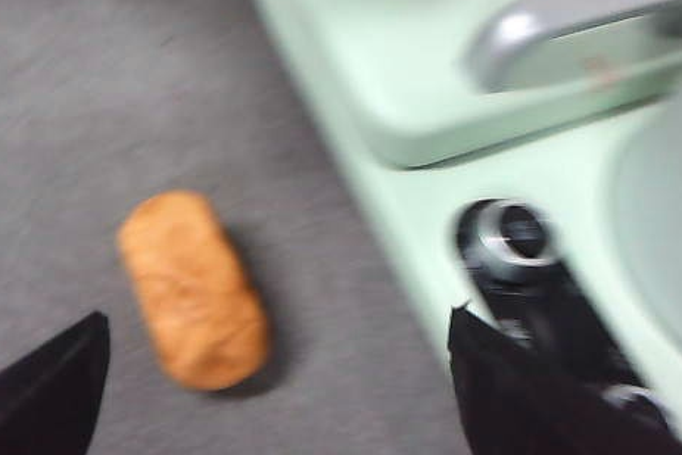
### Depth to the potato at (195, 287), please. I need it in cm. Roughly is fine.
29 cm.

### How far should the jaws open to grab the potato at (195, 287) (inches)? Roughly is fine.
2 in.

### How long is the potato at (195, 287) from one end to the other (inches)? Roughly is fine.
4 in.

